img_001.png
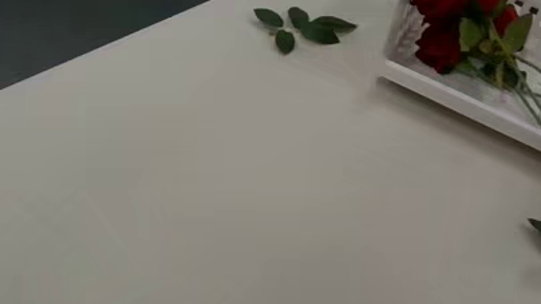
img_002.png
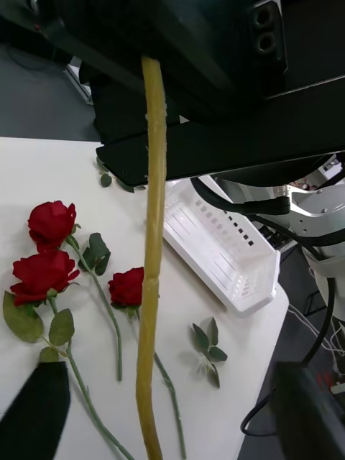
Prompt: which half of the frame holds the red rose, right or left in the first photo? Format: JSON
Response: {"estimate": "right"}

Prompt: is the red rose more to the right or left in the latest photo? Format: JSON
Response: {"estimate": "left"}

